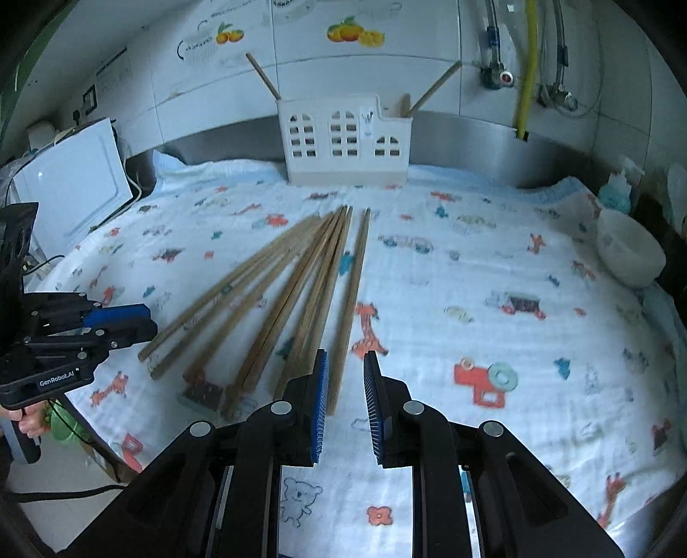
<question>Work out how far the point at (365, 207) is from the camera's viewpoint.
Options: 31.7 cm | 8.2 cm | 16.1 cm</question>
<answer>31.7 cm</answer>
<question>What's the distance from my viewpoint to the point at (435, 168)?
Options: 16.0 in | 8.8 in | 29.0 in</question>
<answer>16.0 in</answer>
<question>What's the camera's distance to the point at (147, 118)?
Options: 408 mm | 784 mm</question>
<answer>408 mm</answer>
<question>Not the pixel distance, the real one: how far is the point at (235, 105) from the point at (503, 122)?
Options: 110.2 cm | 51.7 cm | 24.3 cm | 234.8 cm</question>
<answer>51.7 cm</answer>
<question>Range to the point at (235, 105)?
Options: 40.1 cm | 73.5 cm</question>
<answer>40.1 cm</answer>
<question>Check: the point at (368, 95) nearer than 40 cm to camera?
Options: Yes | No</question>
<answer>Yes</answer>
